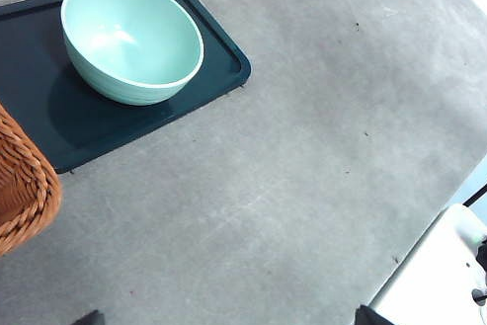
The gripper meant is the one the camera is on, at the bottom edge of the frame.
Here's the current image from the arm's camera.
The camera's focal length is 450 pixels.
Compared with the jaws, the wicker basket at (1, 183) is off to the left.
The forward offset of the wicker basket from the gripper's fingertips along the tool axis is 190 mm.
